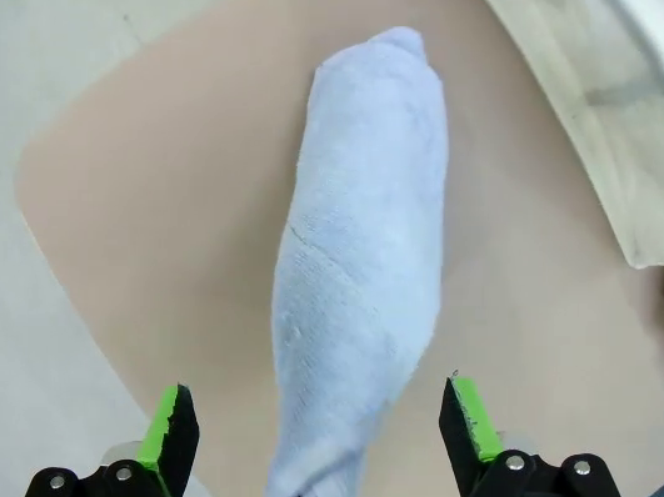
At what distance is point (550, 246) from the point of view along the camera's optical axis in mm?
307

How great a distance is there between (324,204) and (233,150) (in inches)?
5.08

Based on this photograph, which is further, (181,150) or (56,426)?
(56,426)

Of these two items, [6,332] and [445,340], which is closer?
[445,340]

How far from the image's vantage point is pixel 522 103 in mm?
293

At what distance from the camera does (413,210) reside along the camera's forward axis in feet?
0.67

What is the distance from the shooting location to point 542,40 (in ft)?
0.85

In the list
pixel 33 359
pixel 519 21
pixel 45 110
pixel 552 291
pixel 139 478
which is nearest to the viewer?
pixel 139 478

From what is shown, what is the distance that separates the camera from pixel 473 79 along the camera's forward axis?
29.0cm

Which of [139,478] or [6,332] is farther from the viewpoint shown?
[6,332]

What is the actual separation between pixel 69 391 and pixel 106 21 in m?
1.13

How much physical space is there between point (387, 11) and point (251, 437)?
325 millimetres

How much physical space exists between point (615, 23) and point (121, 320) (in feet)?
1.20

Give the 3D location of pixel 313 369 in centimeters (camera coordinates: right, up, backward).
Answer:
(-0.6, -4.0, -14.8)

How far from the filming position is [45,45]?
106.6cm

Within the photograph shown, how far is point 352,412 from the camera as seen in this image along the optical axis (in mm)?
142

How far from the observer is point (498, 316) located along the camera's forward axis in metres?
0.31

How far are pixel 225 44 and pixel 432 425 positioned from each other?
1.031ft

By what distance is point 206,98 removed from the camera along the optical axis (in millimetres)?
288

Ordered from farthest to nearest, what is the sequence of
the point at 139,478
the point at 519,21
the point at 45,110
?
the point at 45,110 > the point at 519,21 > the point at 139,478

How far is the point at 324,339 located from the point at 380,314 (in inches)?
0.97

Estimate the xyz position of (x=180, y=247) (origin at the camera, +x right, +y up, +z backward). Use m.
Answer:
(-0.104, 0.001, -0.300)

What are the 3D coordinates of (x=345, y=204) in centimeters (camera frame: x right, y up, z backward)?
(0.6, 1.9, -18.9)
